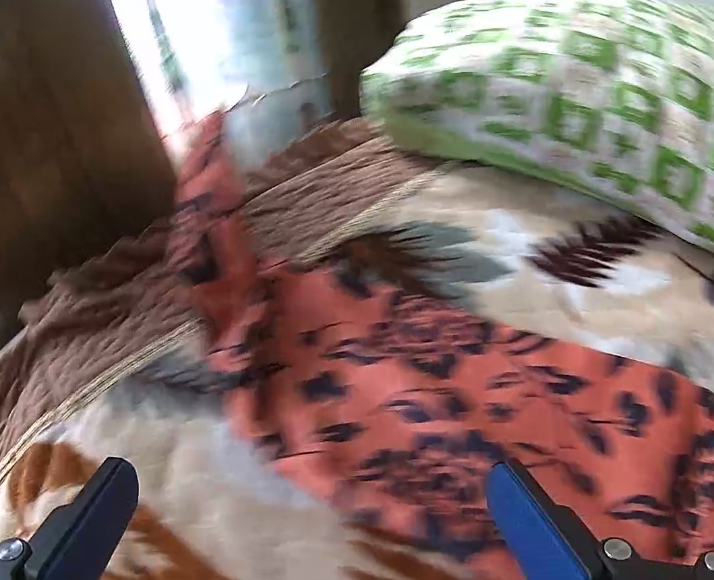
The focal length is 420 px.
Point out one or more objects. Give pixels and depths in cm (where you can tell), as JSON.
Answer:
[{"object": "orange floral garment", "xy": [480, 412], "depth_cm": 19.6}, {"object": "green-checked pillow", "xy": [642, 127]}, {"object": "patterned fleece blanket", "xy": [190, 527], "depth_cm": 15.5}]

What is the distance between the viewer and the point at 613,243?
293 mm

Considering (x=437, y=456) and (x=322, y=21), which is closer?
(x=437, y=456)

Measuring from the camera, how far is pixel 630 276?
26.8 cm

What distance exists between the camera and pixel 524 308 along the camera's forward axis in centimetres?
25.2

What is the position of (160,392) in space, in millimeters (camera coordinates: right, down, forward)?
(-111, 57, 211)

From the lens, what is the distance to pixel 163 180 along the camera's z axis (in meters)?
0.646

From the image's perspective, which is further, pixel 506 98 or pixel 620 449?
pixel 506 98

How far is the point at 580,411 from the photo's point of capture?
0.634 feet

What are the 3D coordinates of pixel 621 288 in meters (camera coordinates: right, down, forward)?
(0.196, -0.008, 0.261)

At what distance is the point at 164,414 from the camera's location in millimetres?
200

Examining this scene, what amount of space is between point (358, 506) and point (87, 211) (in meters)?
0.650

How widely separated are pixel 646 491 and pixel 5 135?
80.0 cm

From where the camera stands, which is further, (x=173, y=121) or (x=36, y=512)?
(x=173, y=121)

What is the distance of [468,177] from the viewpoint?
0.358 meters

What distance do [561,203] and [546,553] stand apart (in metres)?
0.319

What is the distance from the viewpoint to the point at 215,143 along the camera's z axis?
21.9 centimetres

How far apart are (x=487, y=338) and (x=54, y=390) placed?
0.896ft
